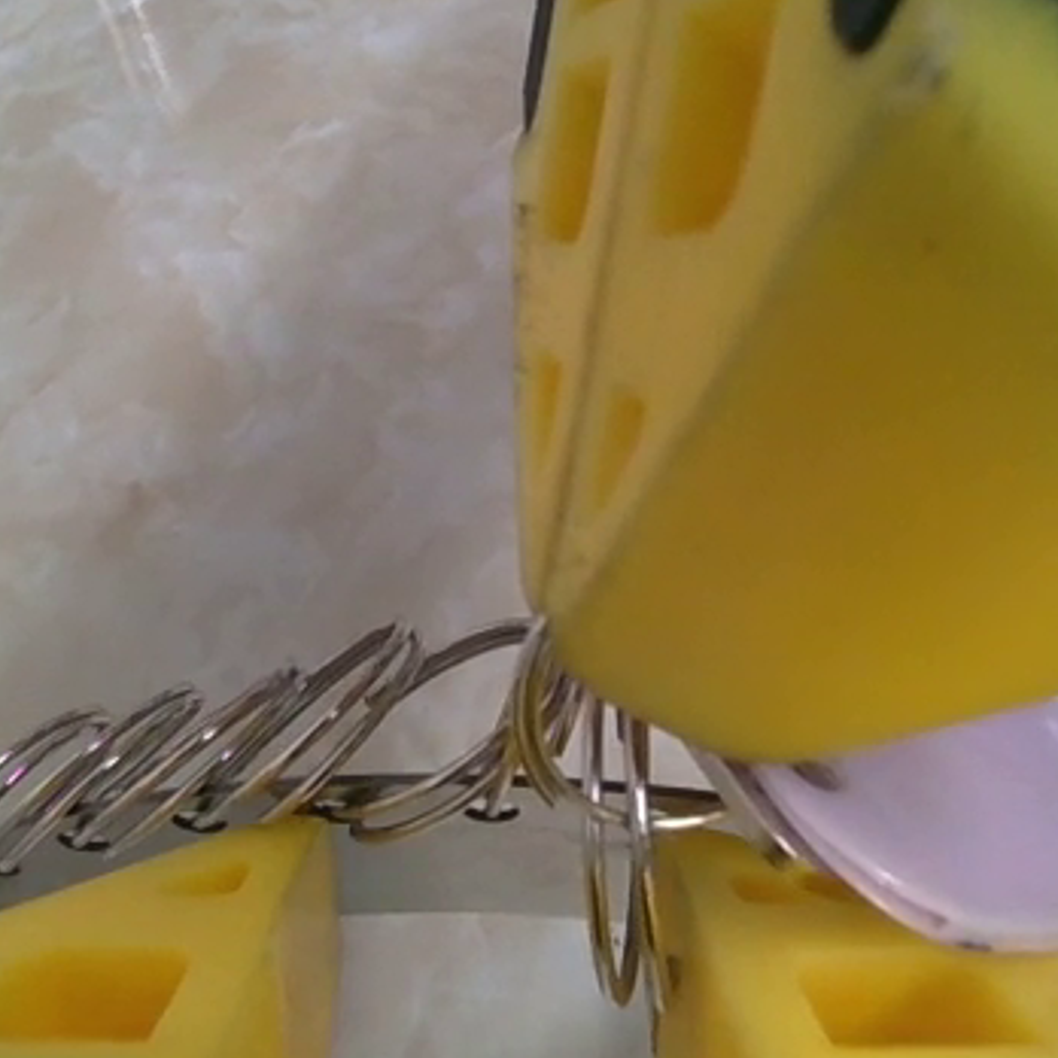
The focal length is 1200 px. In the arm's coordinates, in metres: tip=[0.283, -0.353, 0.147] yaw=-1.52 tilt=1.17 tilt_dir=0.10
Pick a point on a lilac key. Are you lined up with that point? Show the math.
Lilac key: at (1019, 816)
Where the gripper would land if lowered straight down: below the image
Error right in the image ~ 0.036 m
Error up in the image ~ -0.003 m
Image right, in the arm's axes = (cos(yaw), sin(yaw)) = (cos(-1.52), sin(-1.52)) = (0.051, -0.999)
Image up, in the arm's axes = (-sin(yaw), cos(yaw)) = (0.999, 0.051)
Move = error right * image right + error up * image up = 0.036 * (0.051, -0.999) + (-0.003) * (0.999, 0.051) = (-0.001, -0.036) m
Goal = tip + move = (0.283, -0.353) + (-0.001, -0.036) = (0.282, -0.389) m
Distance to move = sqrt((-0.001)**2 + (-0.036)**2) = 0.036 m
Lined up (within 0.02 m)? 0.036 >= 0.02, so no
